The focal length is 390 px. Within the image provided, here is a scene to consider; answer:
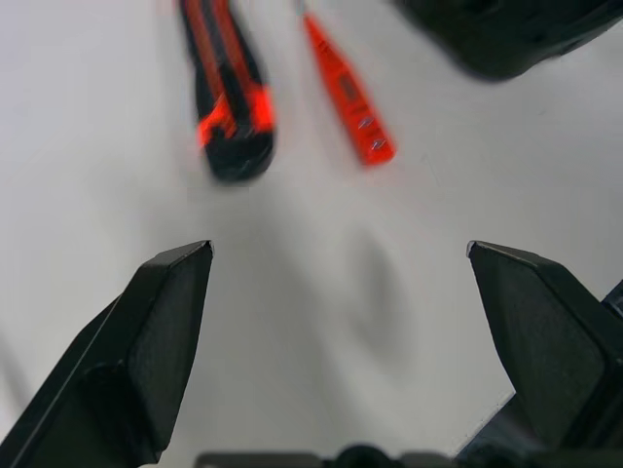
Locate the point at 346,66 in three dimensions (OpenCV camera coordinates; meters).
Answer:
(0.019, -0.088, 0.202)

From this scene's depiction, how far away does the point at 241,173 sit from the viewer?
17.6 cm

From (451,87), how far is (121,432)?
8.53 inches

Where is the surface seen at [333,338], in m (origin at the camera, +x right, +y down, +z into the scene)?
(0.010, 0.045, 0.166)

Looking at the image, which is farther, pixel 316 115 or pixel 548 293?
pixel 316 115

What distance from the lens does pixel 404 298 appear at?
17.4 centimetres

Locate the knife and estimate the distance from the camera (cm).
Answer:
(229, 97), 18.1 cm

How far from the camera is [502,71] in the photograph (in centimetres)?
21.2

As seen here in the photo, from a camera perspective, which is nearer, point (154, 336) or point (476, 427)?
point (154, 336)

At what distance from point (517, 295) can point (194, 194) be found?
14.1 centimetres

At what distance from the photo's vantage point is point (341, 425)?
0.155 metres

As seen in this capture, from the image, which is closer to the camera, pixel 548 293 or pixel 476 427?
pixel 548 293

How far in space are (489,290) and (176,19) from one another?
0.683ft

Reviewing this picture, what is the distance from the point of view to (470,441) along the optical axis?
15.7 cm

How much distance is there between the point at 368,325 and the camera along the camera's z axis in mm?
170

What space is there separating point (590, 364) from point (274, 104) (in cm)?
17.5

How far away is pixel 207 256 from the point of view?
0.103 metres

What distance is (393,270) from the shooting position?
7.01 inches
